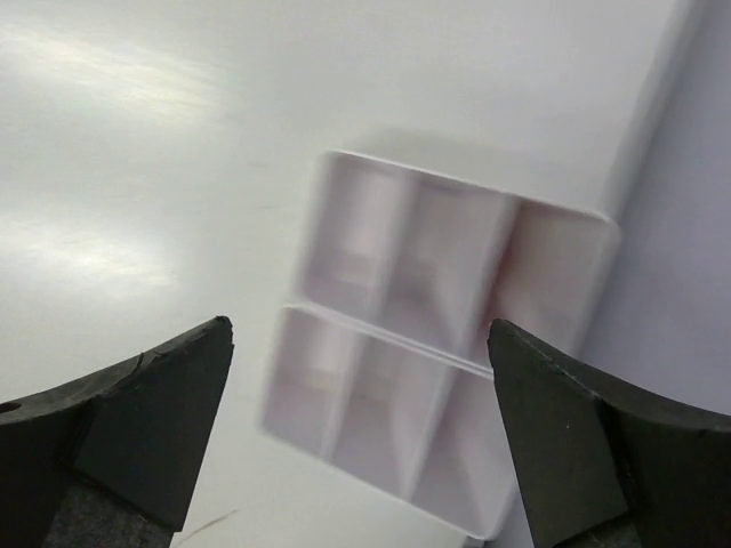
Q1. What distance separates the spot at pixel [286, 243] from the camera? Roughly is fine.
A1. 13 in

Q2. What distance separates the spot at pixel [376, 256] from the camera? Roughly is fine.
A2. 13 in

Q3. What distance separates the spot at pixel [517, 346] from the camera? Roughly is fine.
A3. 5 in

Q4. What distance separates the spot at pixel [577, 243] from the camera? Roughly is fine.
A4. 9 in

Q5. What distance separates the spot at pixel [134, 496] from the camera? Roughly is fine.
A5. 4 in

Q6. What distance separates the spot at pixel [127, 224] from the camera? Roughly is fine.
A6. 13 in

